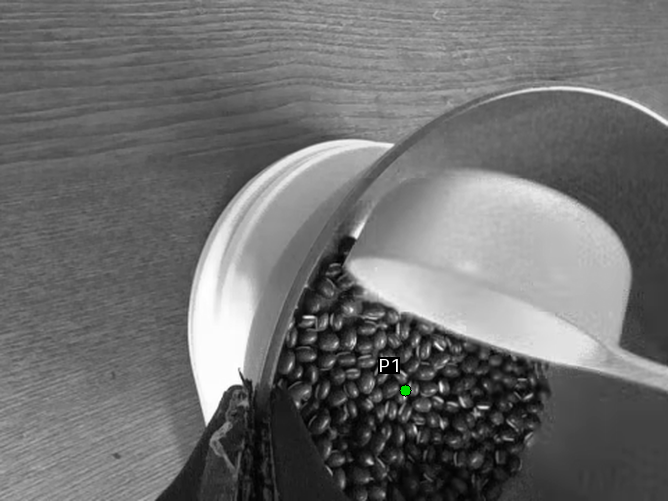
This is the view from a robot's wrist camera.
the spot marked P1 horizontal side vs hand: right
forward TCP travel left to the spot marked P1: 0.057m
